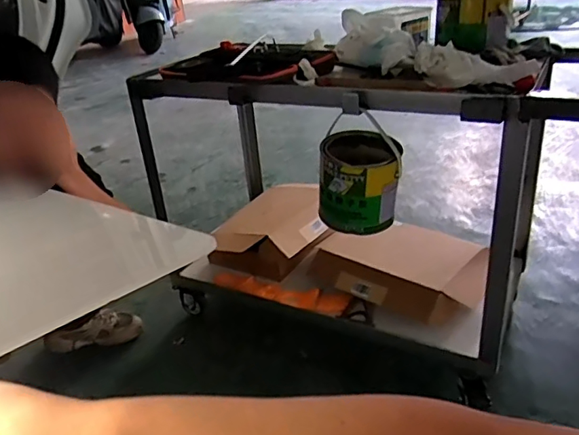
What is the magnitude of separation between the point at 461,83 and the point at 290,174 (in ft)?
4.871

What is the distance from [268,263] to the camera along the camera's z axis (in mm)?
1365

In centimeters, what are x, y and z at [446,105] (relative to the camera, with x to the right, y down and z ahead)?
(26.2, -18.7, 84.6)

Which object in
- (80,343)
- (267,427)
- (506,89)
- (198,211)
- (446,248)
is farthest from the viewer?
(198,211)

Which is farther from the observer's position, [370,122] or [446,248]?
[446,248]

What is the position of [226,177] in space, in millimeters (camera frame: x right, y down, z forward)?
(-275, -173, 2232)

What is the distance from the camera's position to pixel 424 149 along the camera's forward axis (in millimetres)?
2352

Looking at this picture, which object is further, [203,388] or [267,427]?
[203,388]

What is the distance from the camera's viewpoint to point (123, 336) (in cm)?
140.5

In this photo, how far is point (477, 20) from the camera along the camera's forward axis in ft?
3.351

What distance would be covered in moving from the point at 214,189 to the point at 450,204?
960mm

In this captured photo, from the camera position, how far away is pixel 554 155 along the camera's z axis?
211.4cm

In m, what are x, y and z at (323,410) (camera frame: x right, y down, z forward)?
(0.020, 0.116, 0.306)

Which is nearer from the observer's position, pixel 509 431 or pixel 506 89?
pixel 509 431

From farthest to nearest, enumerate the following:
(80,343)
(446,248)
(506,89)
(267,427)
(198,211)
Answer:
1. (198,211)
2. (80,343)
3. (446,248)
4. (506,89)
5. (267,427)

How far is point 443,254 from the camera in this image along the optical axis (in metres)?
1.231

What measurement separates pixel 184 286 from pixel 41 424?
1.200 meters

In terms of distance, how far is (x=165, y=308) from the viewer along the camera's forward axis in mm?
1461

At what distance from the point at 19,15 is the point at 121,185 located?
1.200 meters

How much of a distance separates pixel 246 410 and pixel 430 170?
6.698 ft

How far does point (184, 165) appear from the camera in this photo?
2454 mm

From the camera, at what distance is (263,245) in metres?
1.339

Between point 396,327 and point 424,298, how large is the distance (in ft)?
0.311
